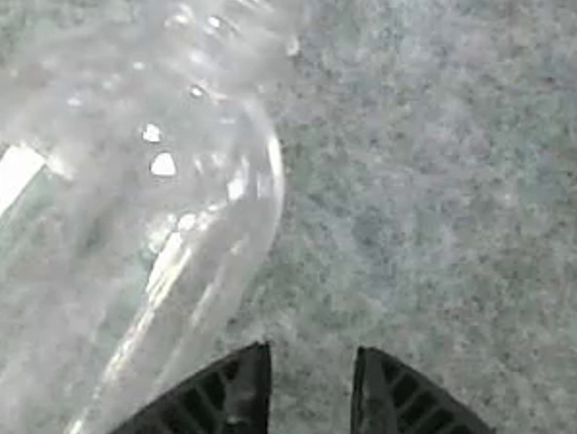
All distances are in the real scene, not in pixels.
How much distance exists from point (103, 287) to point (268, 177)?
31 mm

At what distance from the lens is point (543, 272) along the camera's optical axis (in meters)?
0.138

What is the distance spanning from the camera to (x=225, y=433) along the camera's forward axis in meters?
0.107

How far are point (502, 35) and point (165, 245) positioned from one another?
0.064m

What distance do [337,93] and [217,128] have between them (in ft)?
0.066

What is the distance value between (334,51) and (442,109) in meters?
0.020

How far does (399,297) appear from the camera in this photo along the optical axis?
0.138 m

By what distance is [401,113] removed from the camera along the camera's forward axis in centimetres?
14.1

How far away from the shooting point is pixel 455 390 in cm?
13.6

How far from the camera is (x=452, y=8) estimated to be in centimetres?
14.3

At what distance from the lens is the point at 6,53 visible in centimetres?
14.2

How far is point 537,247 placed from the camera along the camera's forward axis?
139 mm

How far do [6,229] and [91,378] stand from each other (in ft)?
0.087

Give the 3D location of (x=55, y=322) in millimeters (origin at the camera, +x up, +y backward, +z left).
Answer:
(-16, -137, 36)

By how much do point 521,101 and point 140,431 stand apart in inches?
3.14

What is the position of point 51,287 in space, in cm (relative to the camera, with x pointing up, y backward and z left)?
(-1.1, -13.8, 3.6)

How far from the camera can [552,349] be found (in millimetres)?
137

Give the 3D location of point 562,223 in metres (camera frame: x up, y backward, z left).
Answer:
(-0.001, -0.139, -0.044)
